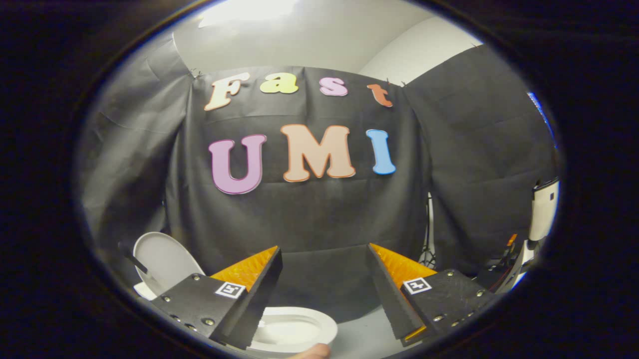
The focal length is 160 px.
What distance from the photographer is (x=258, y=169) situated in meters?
0.707

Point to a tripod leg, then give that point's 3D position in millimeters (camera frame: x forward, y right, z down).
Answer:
(428, 244), at (873, 699, 448)

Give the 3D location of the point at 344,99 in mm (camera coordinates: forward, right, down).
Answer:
(886, 123, -622)

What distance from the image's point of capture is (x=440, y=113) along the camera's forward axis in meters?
0.898

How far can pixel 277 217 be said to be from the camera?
27.19 inches

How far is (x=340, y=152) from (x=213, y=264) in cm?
91.2

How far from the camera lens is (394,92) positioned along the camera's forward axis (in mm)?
1081

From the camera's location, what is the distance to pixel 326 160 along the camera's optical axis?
769 mm

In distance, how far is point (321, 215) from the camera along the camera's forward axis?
724mm

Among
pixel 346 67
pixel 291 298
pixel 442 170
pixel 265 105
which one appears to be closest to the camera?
pixel 291 298

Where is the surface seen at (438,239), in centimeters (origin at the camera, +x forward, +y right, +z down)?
(84.0, 75.2, 40.4)

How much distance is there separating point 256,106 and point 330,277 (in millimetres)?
1088

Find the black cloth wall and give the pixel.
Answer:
[310, 219]

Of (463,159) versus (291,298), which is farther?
(463,159)

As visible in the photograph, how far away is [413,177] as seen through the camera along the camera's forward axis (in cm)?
88.7

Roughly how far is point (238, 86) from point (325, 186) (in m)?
0.906

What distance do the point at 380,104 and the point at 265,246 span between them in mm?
1220

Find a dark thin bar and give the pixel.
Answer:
(134,259)

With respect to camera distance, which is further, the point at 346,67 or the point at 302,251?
the point at 346,67

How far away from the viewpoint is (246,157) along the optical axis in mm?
708
